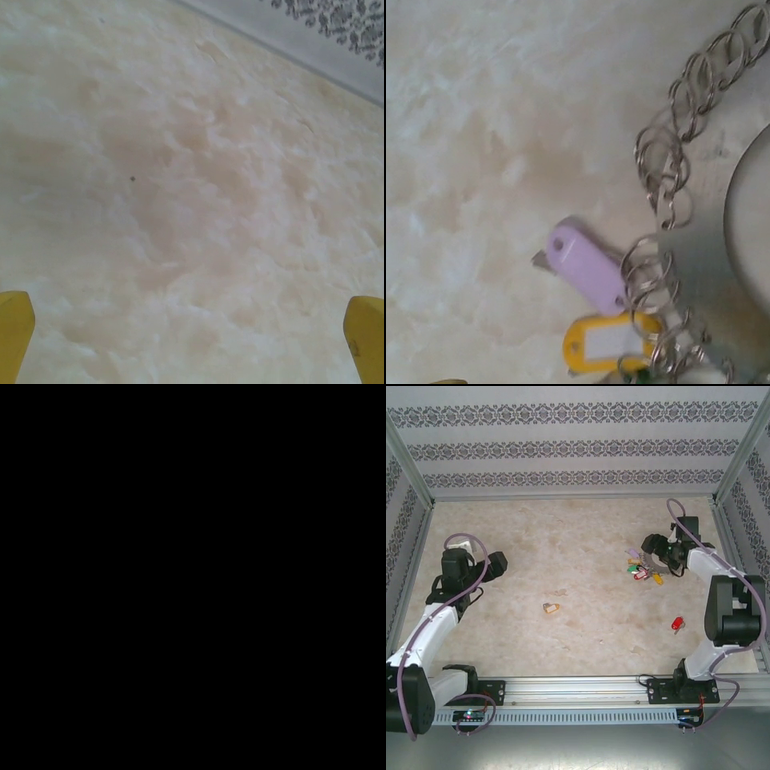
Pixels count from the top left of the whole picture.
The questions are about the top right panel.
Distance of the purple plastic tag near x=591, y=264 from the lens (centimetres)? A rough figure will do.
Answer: About 19 cm
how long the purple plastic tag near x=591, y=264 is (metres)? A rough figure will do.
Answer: About 0.05 m
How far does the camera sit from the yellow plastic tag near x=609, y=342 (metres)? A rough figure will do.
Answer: About 0.18 m
